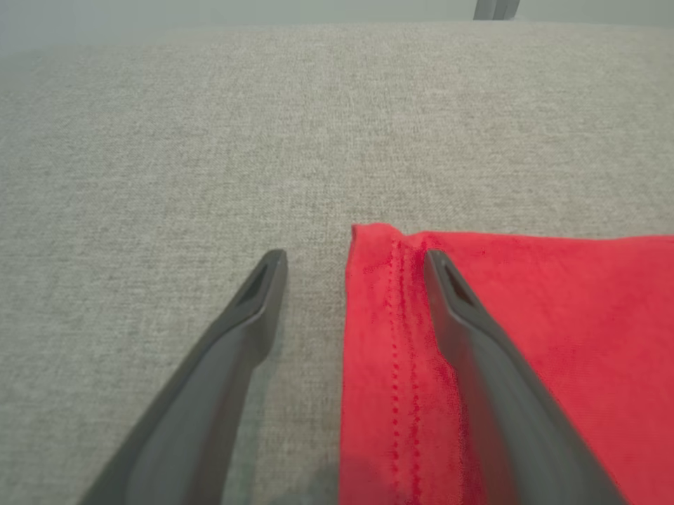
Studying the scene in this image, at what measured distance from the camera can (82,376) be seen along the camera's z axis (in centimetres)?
9.9

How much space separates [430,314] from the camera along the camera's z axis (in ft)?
0.322

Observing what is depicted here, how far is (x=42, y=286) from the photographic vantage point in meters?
0.116

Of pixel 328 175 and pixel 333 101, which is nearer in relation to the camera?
pixel 328 175

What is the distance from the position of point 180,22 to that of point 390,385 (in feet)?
1.996

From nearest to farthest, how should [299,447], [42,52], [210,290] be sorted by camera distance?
[299,447] < [210,290] < [42,52]

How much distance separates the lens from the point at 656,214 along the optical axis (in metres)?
0.117

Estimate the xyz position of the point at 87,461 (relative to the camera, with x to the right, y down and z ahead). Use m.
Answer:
(-0.064, 0.054, 0.087)

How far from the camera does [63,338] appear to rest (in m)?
0.105

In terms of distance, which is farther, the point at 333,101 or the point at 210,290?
the point at 333,101

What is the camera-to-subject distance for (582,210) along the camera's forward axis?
120mm

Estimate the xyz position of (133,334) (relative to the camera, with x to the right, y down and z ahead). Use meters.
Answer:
(-0.062, 0.025, 0.105)

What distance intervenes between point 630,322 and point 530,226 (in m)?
0.041

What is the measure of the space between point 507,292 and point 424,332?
0.029 meters

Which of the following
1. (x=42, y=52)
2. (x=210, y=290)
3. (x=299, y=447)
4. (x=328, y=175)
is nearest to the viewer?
(x=299, y=447)

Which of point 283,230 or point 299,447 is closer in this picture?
point 299,447

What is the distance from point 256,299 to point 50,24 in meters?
0.701

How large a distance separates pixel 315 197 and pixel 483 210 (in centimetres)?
6.2

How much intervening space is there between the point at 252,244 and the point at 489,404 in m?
0.087

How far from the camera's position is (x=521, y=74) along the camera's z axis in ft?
0.569

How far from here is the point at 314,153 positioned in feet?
0.471

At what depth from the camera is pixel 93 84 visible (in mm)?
193

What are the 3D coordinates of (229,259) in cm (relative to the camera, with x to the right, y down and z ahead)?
(-3.7, 0.2, 11.7)
